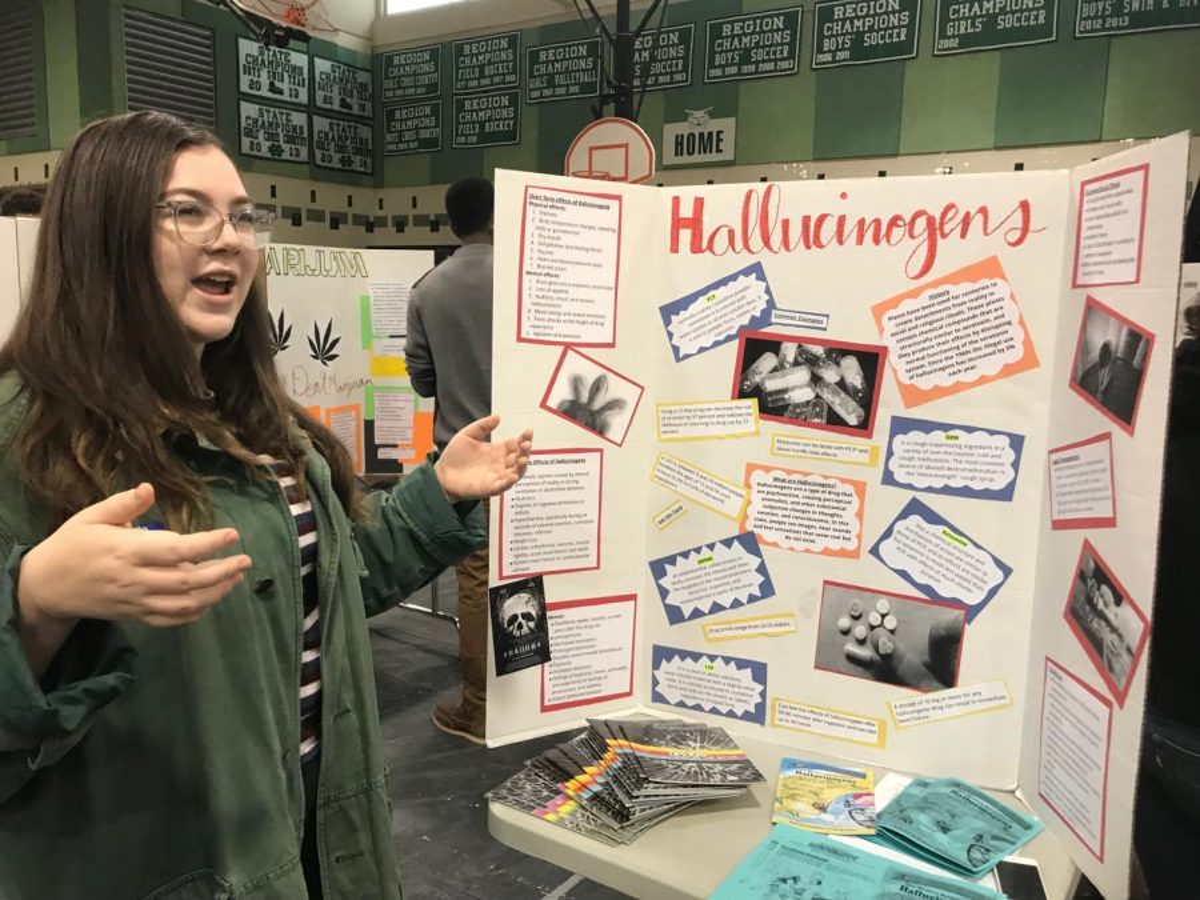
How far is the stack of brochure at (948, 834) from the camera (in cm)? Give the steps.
Edge pixels: (895, 794), (1019, 851)
True size ≈ 18.6 cm
Apparent size = √((1019 - 895)² + (851 - 794)²) = 136 px
Focal length ≈ 840 px
Depth = focal length × true size / apparent size = 840 × 18.6 / 136 = 114.9 cm
